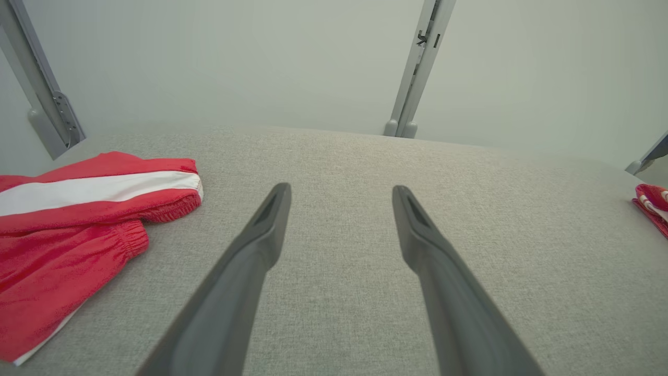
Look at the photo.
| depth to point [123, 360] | 0.161 m |
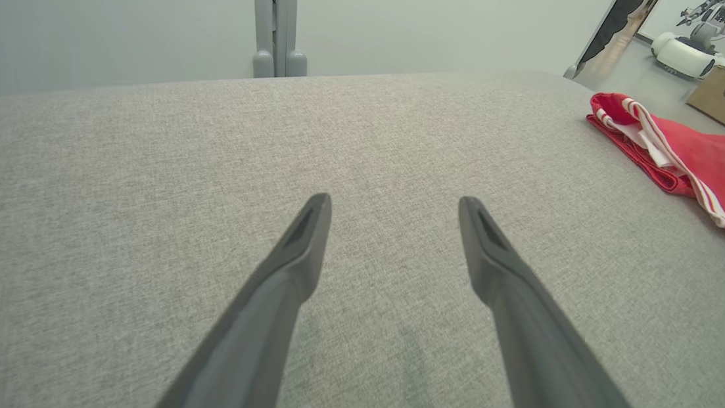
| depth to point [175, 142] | 0.217 m |
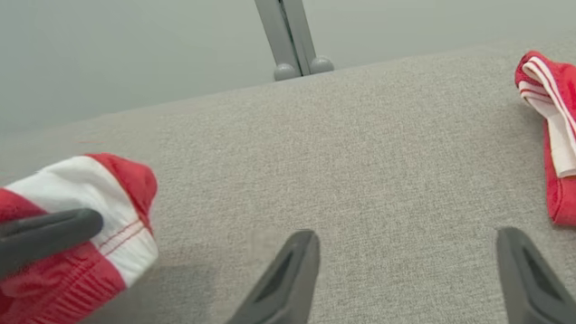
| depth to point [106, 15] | 0.826 m |
